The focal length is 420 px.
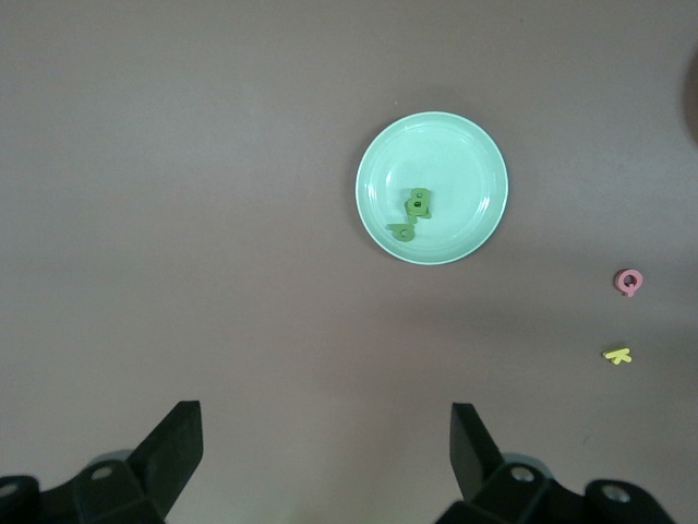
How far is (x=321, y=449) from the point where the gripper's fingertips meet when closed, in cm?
54.9

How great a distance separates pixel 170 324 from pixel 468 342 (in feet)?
1.467

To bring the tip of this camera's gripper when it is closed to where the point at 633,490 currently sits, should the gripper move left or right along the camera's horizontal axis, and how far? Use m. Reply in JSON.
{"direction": "right", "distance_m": 0.074}

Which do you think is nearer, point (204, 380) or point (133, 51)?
point (133, 51)

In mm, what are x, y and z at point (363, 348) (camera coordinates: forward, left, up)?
(630, -17, -122)

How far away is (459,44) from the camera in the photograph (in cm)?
55.0

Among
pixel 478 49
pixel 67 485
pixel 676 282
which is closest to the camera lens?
pixel 67 485

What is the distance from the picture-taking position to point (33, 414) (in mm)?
679

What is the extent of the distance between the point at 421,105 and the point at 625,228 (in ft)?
1.079

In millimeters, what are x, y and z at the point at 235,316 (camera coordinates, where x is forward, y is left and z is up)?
(631, 175, -74)

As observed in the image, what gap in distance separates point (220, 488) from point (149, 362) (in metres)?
0.237

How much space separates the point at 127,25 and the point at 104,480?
2.124 feet

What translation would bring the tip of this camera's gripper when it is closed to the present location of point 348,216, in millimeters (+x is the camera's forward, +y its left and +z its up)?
(433, -5, 133)

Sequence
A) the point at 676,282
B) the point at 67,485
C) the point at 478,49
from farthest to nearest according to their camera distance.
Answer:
the point at 676,282 → the point at 478,49 → the point at 67,485

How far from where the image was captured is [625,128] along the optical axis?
557 mm

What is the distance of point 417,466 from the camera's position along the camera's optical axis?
66.1cm

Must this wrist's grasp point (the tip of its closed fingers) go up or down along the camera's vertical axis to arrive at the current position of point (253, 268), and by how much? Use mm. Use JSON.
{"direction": "up", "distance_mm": 60}

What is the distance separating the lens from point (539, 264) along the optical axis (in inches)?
23.43

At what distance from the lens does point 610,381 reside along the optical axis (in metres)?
0.620

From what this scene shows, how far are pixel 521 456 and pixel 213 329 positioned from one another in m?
0.513

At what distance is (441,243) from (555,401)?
0.978ft

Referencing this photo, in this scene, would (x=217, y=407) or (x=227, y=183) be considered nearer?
(x=227, y=183)

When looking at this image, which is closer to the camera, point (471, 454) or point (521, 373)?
point (471, 454)

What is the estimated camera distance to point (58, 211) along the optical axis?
61.7cm

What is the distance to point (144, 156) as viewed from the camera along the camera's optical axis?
596 mm

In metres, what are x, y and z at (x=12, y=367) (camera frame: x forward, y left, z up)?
(0.666, 0.540, -0.160)

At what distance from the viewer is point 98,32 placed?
0.570 metres
